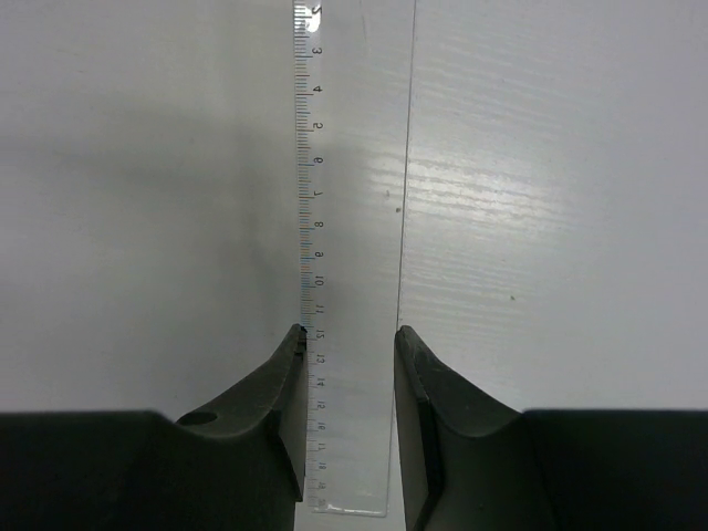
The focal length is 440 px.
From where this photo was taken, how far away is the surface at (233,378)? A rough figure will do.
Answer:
21cm.
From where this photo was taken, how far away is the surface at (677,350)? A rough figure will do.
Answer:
22cm.
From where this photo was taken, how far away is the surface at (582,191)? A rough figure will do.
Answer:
20cm.
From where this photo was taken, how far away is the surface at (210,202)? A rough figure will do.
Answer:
19cm.
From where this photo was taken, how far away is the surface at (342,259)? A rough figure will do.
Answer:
20cm.
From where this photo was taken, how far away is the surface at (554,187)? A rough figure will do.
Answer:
20cm.
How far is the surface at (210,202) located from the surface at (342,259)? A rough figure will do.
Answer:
6cm.
